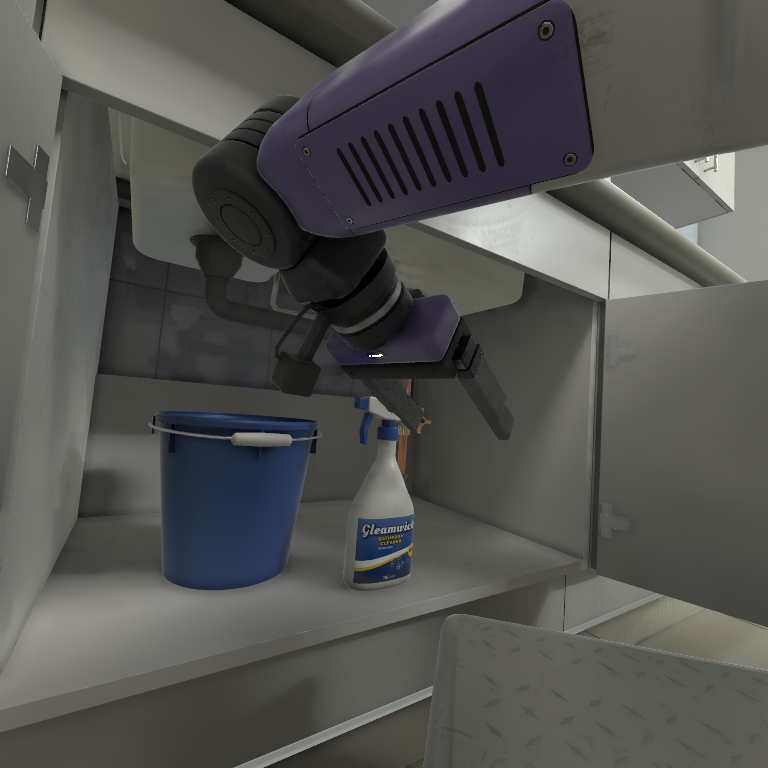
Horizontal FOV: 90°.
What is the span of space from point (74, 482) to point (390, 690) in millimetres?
603

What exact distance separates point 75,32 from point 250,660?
1.927 feet

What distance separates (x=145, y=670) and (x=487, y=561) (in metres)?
0.520

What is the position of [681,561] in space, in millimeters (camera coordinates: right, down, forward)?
(480, 286, 619)

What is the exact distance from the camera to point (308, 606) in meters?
0.481

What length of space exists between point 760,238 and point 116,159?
309.2cm

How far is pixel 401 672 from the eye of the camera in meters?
0.549

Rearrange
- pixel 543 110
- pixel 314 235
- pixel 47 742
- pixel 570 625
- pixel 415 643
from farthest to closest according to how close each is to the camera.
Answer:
pixel 570 625, pixel 415 643, pixel 47 742, pixel 314 235, pixel 543 110

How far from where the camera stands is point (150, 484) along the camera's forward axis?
31.84 inches

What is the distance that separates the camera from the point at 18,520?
331 mm

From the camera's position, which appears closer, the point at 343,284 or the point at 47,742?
the point at 343,284

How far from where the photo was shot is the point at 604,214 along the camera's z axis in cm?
70.9

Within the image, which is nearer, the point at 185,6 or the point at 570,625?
the point at 185,6

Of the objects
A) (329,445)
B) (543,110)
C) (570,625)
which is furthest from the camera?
(329,445)

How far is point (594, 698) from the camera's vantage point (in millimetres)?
324

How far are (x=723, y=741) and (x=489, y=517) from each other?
62.8 centimetres

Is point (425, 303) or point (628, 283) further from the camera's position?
point (628, 283)

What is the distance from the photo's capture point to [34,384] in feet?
1.083

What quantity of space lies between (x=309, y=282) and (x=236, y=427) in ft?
0.997

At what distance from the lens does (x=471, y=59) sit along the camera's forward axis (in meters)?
0.112

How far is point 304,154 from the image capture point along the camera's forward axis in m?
0.167

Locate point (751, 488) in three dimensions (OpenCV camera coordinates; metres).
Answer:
(0.549, 0.156, 0.574)

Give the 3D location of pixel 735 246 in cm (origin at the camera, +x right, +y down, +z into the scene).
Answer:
(211.2, -82.6, 230.7)
